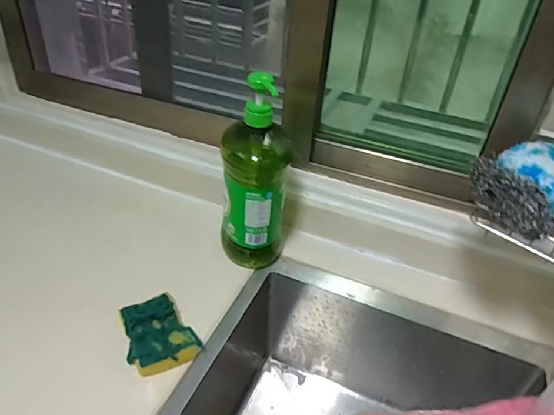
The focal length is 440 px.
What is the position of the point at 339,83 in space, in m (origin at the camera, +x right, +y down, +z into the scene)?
(0.147, -0.295, 1.051)

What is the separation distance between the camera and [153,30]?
0.70 metres

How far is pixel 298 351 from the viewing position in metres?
0.72

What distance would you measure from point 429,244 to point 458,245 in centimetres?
4.0

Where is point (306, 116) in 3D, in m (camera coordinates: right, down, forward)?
(0.044, -0.136, 0.664)

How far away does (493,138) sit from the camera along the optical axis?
0.58 meters

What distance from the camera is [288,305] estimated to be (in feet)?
2.31

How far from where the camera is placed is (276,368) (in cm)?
73.6

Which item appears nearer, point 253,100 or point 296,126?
point 253,100

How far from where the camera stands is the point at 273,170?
0.57m

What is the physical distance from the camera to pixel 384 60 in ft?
3.40

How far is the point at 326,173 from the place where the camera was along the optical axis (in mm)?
727

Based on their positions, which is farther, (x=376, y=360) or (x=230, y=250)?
(x=376, y=360)

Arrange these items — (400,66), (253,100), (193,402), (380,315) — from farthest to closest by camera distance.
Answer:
(400,66), (380,315), (253,100), (193,402)

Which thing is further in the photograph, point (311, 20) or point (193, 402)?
point (311, 20)

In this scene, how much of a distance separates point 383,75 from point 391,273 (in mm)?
572

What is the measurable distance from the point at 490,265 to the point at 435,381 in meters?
0.23

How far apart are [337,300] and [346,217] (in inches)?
5.21

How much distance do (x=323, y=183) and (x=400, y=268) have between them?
0.17m

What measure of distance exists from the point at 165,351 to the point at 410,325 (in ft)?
1.32

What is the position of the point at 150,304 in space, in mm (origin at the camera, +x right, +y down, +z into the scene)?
(-159, 121, 555)

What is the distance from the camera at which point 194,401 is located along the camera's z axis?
498mm

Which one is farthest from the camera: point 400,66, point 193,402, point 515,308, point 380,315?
point 400,66
